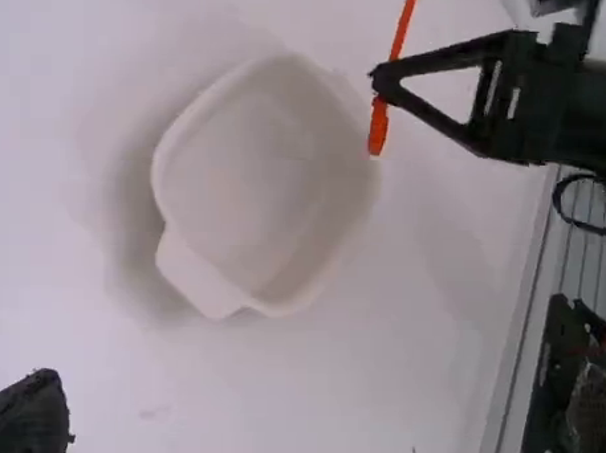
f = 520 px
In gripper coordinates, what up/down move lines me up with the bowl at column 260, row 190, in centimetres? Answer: down: 8.7
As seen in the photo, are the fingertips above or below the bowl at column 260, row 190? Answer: below
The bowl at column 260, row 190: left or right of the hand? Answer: left
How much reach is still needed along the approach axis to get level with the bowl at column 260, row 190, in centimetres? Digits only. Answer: 28.7
